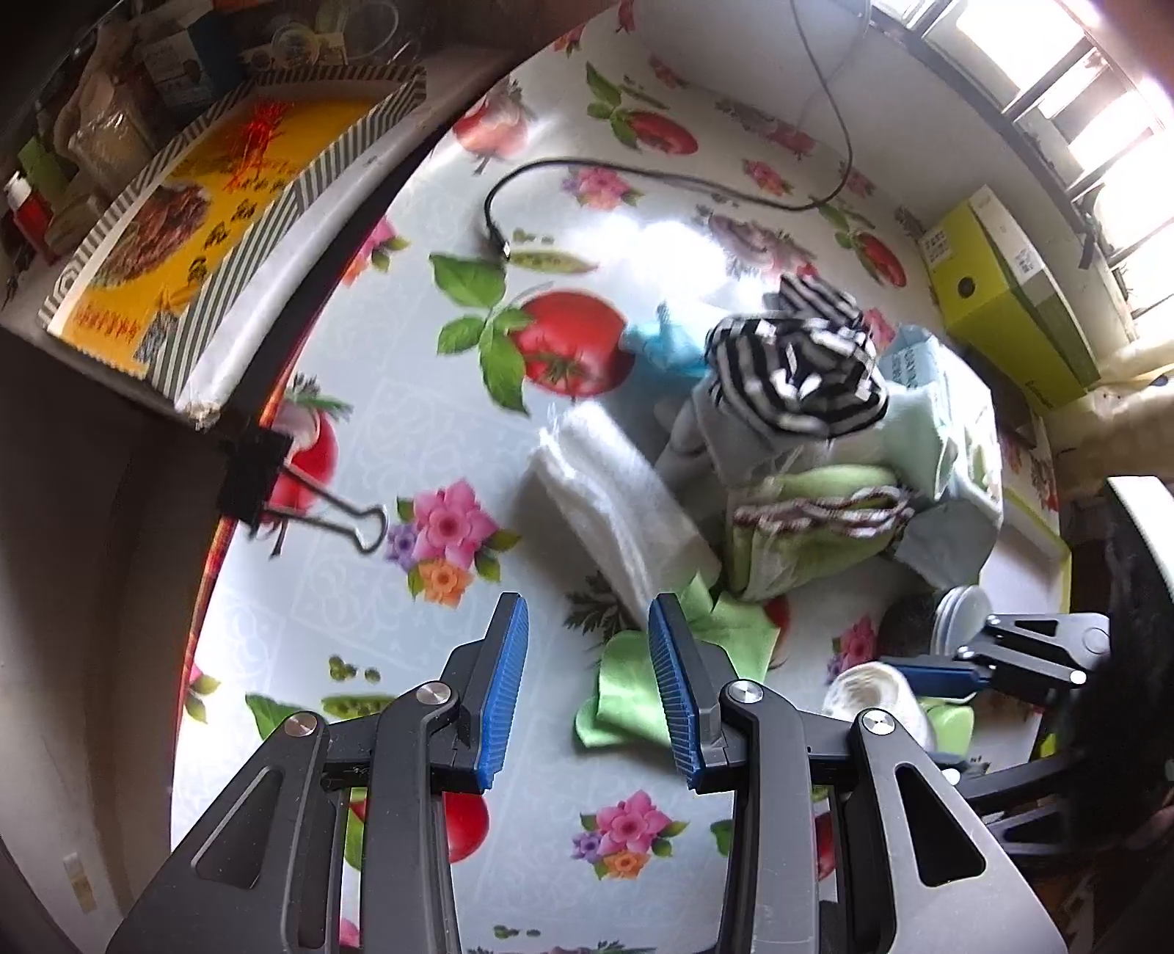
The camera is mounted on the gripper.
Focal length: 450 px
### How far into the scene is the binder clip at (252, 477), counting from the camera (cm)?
18.0 cm

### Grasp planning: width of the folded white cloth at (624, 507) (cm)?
4.5 cm

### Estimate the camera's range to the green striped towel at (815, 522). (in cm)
19.0 cm

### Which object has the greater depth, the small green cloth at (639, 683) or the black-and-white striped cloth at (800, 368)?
the small green cloth

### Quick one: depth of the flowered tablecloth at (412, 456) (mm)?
201 mm

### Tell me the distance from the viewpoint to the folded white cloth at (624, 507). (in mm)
194 mm

